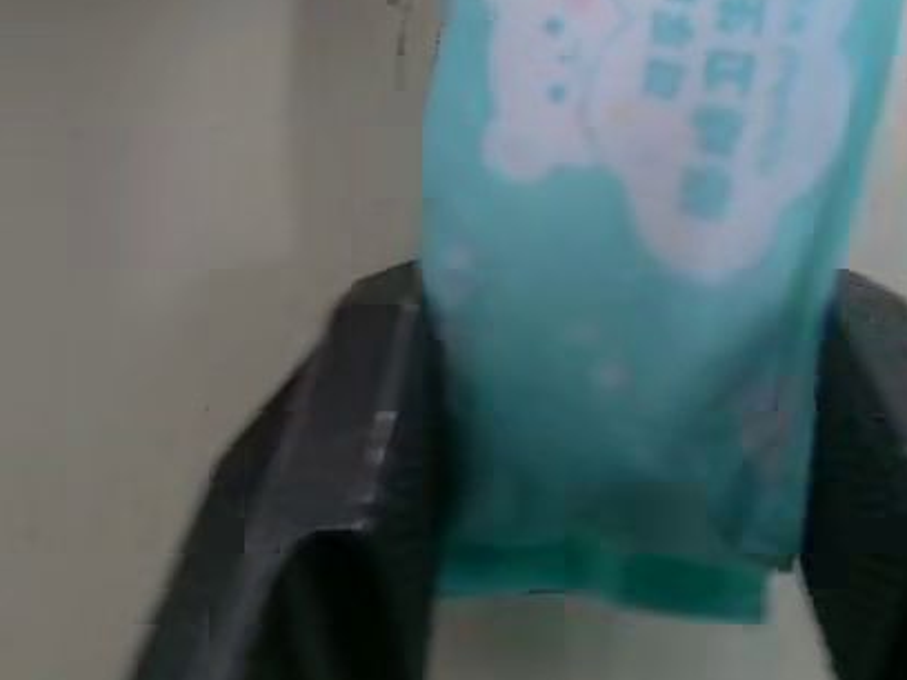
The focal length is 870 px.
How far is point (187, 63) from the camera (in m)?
0.113
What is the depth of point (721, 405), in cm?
7.2
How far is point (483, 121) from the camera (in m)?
0.074
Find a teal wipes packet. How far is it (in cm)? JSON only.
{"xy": [672, 123], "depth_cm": 7.2}
